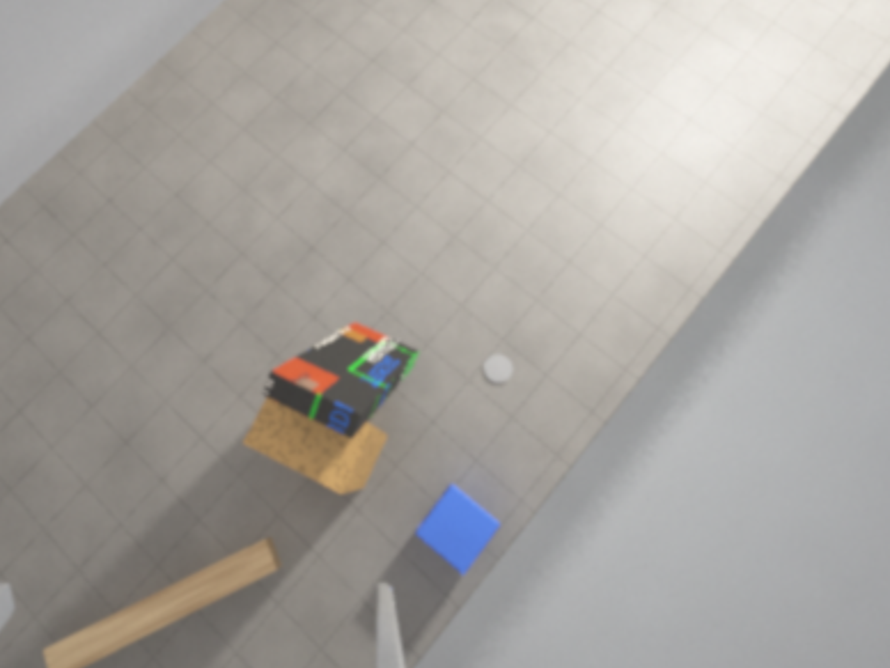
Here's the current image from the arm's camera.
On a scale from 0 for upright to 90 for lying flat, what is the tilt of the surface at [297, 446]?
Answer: around 90°
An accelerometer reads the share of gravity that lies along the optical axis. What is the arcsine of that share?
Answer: around 77°
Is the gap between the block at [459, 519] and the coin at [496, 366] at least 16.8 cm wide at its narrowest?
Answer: no
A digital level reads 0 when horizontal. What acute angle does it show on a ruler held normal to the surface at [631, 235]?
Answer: around 90°
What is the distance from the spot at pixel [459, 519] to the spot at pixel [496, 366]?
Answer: around 12.2 cm
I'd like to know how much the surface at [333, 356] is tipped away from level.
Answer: around 63°
